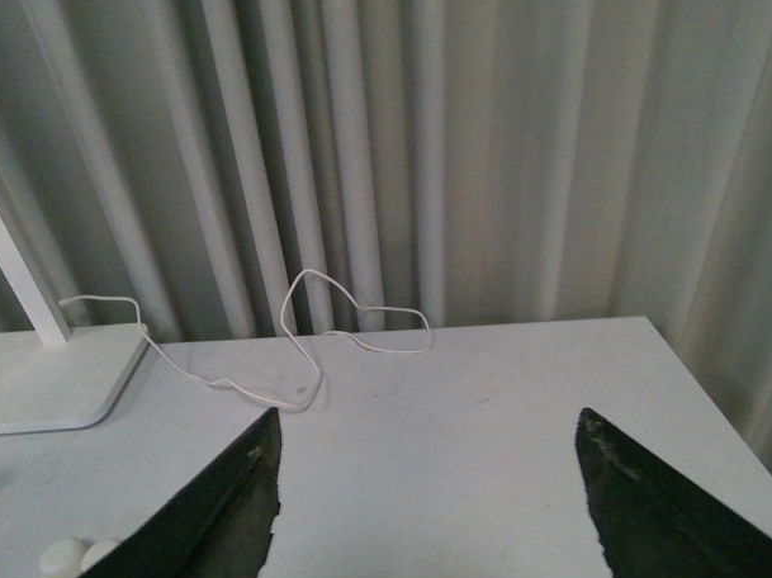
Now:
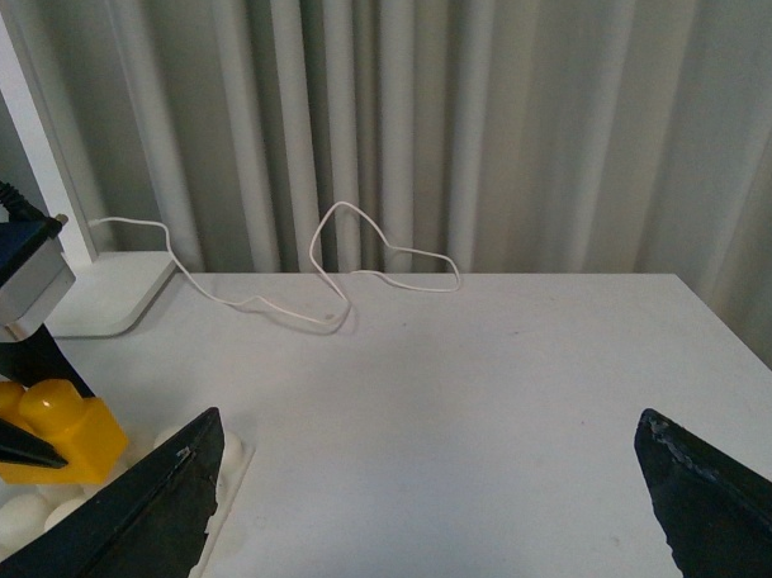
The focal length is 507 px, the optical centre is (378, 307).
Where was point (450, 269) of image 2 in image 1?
[422, 324]
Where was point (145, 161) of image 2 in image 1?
[111, 236]
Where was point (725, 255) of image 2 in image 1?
[693, 297]
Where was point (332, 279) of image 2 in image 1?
[304, 344]
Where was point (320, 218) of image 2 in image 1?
[288, 284]
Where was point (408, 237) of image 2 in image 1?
[378, 296]
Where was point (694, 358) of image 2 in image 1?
[661, 419]
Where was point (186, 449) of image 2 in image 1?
on the gripper
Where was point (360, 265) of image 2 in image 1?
[333, 325]
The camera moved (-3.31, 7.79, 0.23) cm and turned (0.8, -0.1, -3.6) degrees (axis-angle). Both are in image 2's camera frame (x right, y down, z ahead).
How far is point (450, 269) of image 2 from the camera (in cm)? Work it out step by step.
In image 1: (422, 324)
Lens distortion: small
With the camera's turn undone = (422, 324) rotated by (-0.8, 0.1, 3.6) degrees = (422, 334)
Shift in y = 334 - 269 = 65 px
Pixels from centre = 334 - 307 = 27 px
Depth = (focal length * move down - pixels from centre * move ahead) / shift = (507 * 7.79 - 27 * 0.23) / 65 = (3949.53 - 6.21) / 65 = 3943.32 / 65 = 60.7 cm
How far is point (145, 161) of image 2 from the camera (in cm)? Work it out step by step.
In image 1: (111, 236)
Lens distortion: small
With the camera's turn undone = (111, 236) rotated by (-0.8, 0.1, 3.6) degrees = (117, 227)
Shift in y = 227 - 161 = 66 px
Pixels from centre = 227 - 307 = -80 px
Depth = (focal length * move down - pixels from centre * move ahead) / shift = (507 * 7.79 - (-80) * 0.23) / 66 = (3949.53 - (-18.4)) / 66 = 3967.93 / 66 = 60.1 cm
